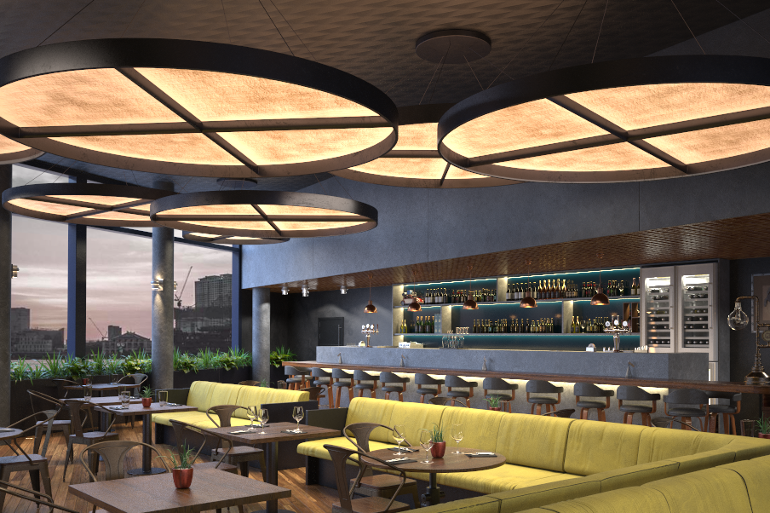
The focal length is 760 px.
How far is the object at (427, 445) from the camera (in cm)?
504.2
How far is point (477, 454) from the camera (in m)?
5.324
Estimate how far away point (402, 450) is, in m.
5.540
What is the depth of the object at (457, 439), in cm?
544.8
